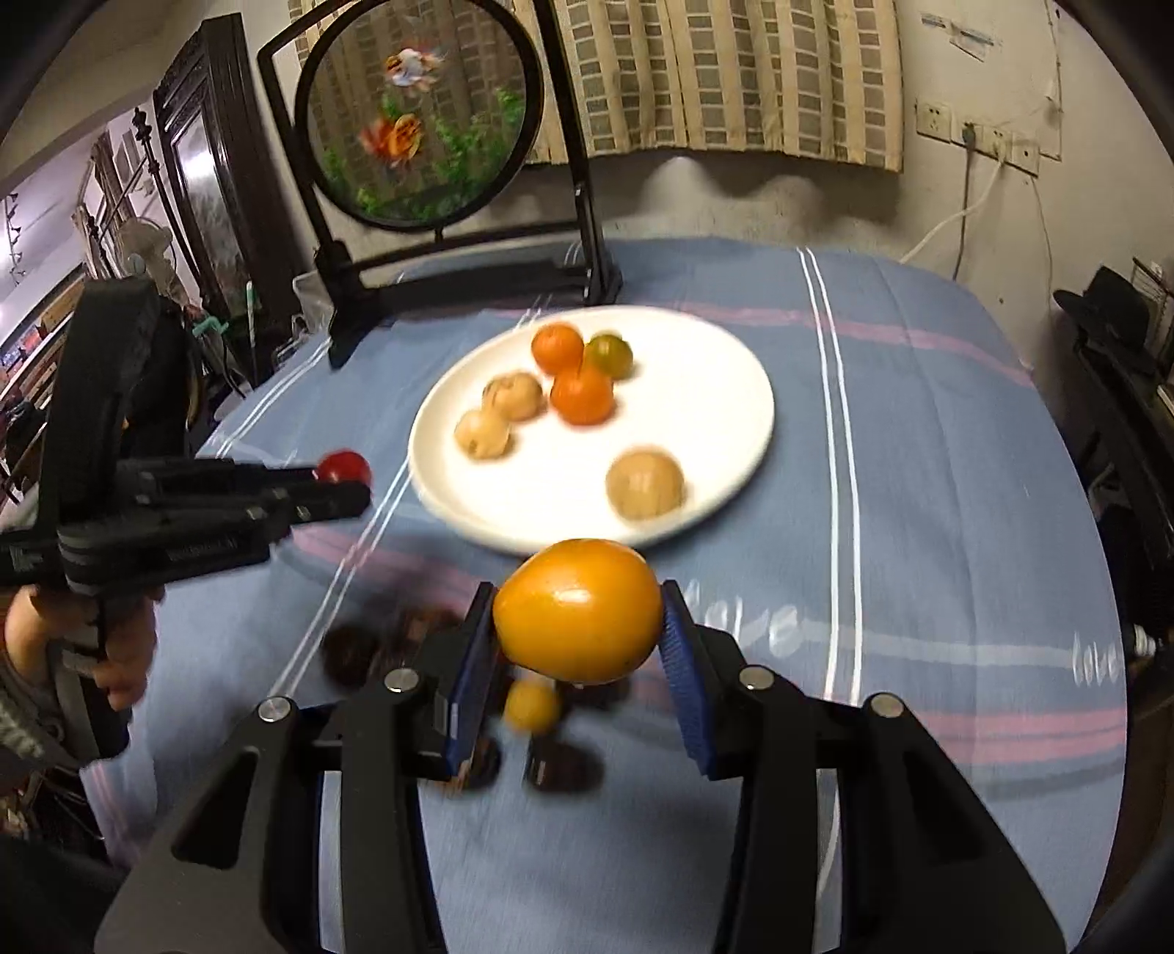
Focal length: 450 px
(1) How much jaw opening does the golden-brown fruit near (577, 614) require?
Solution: 39 mm
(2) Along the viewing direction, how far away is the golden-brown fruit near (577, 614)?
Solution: 96 mm
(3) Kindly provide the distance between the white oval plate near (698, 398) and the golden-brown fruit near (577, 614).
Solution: 254 mm
